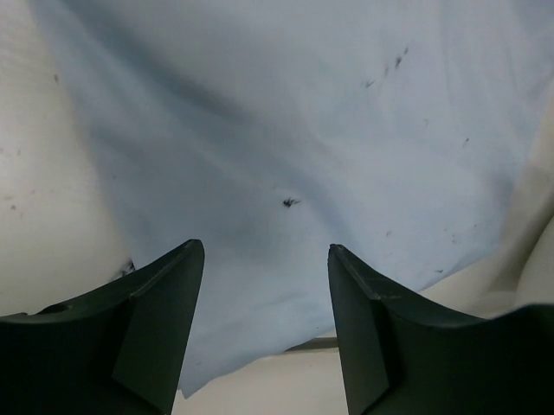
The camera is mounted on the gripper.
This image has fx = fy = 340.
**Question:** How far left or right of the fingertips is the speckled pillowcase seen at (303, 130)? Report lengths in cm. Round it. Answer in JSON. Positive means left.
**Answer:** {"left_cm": -2}

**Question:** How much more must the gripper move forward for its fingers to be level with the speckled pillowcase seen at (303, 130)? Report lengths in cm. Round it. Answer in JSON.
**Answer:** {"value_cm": 11}

